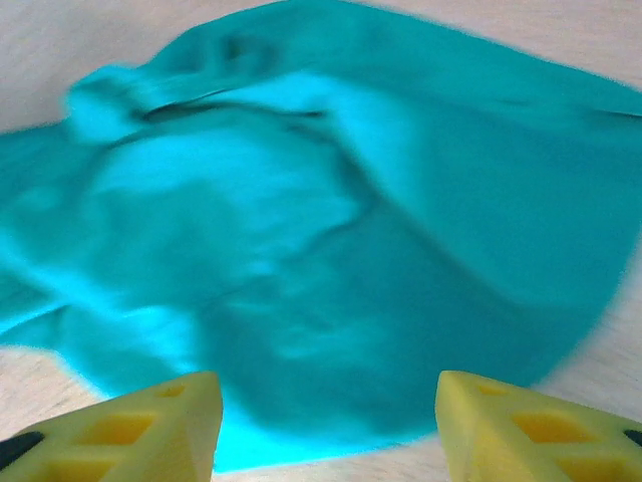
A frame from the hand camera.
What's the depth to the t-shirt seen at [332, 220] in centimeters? 22.1
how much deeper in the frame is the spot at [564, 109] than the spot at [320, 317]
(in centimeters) 6.1
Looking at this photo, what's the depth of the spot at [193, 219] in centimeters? 21.4
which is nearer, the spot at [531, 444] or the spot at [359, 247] spot at [531, 444]
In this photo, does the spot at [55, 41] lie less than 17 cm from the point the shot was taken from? no
